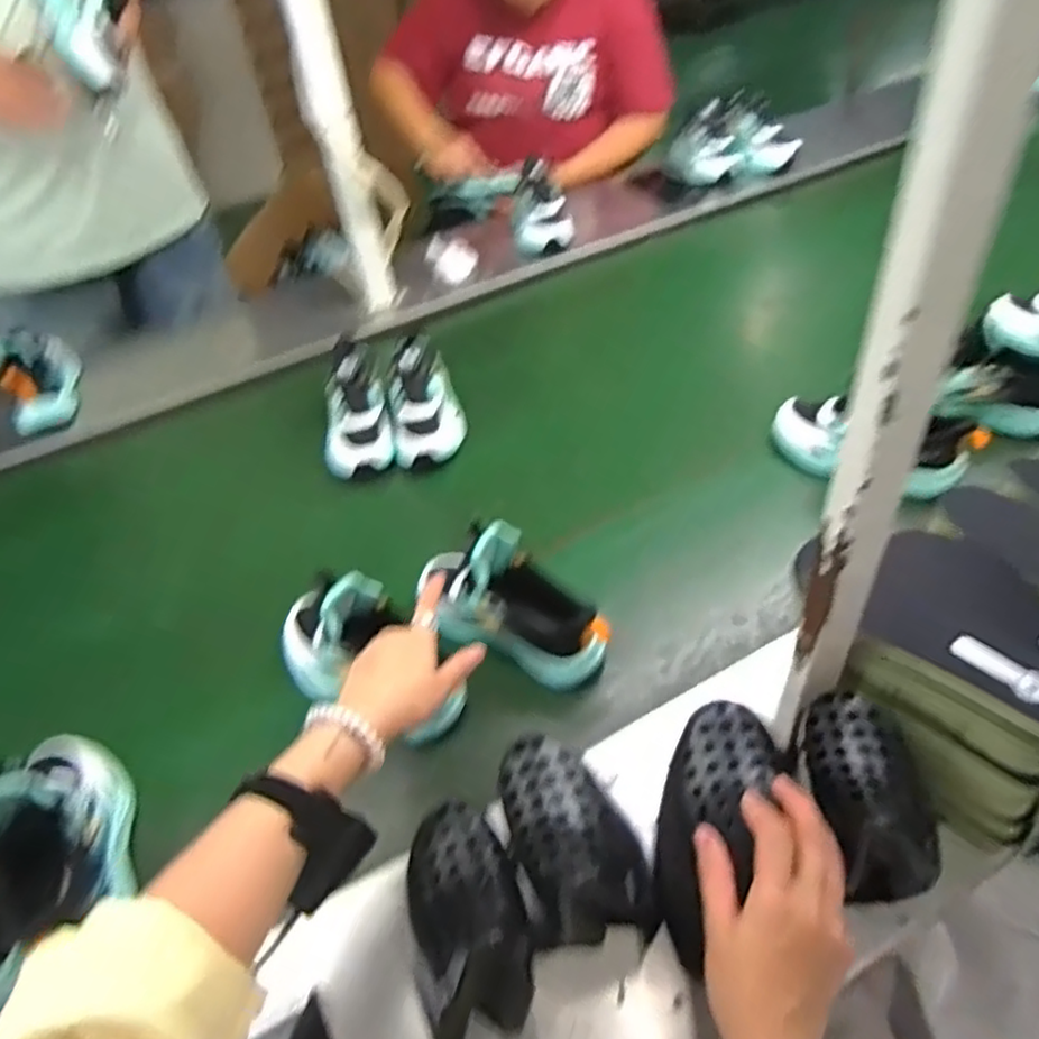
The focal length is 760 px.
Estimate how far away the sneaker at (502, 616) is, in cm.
72.3
